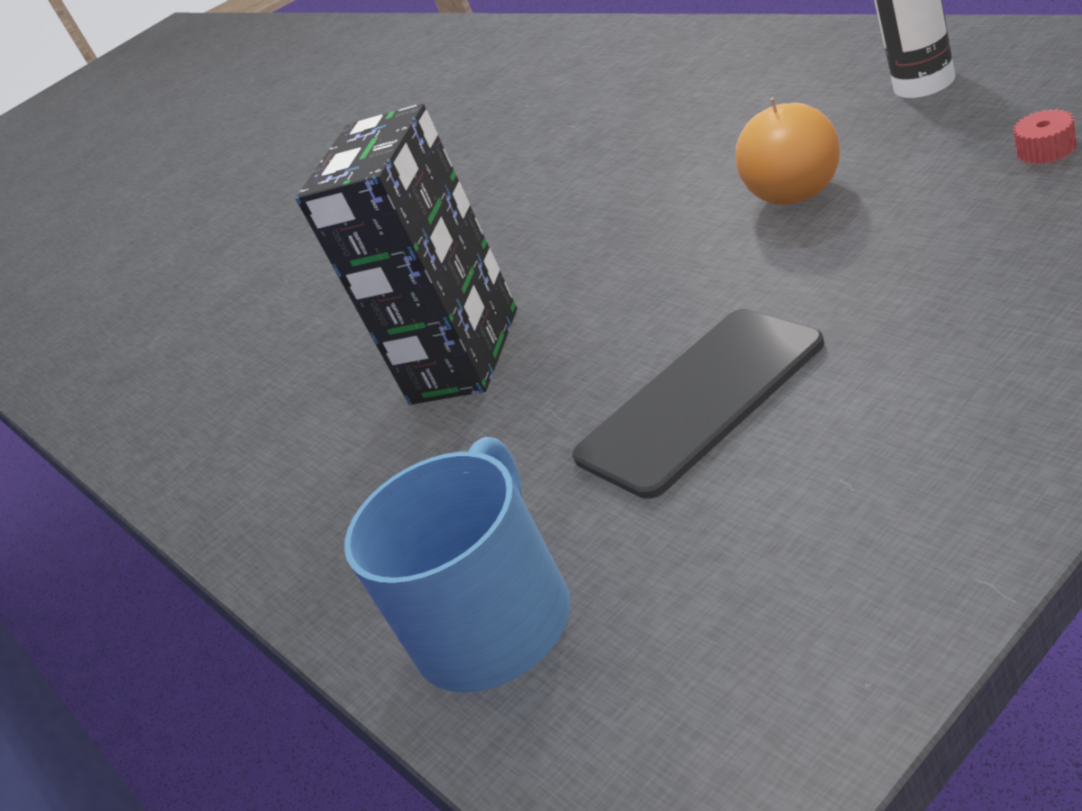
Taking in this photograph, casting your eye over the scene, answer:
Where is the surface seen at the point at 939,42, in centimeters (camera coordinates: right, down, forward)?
(28.9, -26.3, 86.2)

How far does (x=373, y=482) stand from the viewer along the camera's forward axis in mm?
752

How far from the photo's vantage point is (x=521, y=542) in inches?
22.01

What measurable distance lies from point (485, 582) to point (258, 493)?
0.974 ft

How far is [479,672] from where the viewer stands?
57.1cm

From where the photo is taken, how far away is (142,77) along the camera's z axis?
1852mm

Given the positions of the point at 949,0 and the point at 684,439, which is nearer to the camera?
the point at 684,439

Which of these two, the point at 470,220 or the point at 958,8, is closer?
the point at 470,220

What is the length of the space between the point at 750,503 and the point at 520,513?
12.8 cm

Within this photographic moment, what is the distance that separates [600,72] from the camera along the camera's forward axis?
3.801ft

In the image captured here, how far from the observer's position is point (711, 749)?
1.654 feet

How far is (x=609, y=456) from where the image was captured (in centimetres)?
67.1

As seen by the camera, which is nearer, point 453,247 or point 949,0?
point 453,247

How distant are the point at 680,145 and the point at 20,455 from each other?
195.8 cm

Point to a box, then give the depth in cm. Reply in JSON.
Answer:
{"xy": [410, 254], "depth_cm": 72.6}

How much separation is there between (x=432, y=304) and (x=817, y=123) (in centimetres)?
28.5

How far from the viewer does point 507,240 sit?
95.0 cm

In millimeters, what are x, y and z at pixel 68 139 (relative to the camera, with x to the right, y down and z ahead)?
(-686, -387, 1722)

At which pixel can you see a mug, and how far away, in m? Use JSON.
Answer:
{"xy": [472, 595], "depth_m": 0.545}
